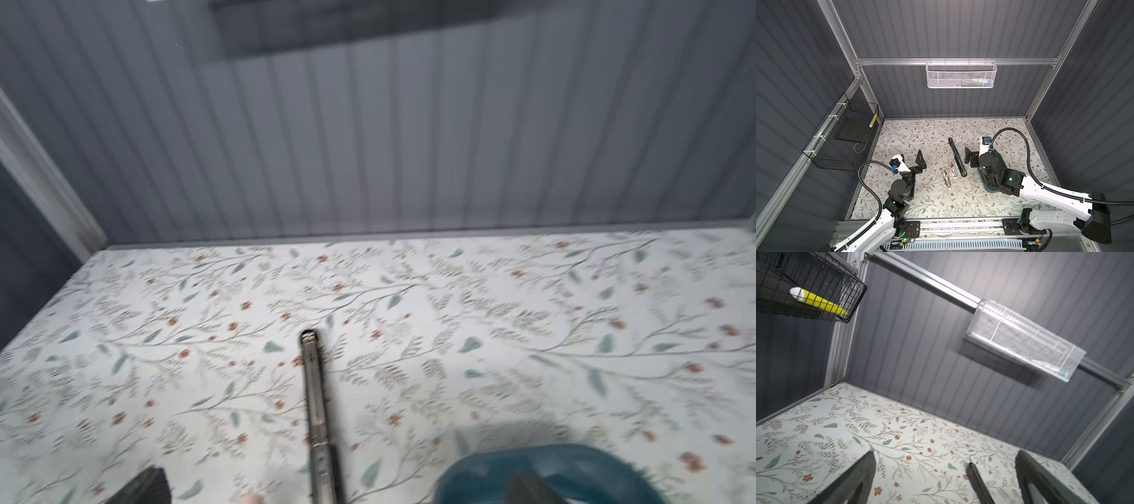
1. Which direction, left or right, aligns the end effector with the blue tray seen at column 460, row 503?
Hmm, right.
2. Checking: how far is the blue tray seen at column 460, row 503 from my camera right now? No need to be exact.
It's 304 mm away.
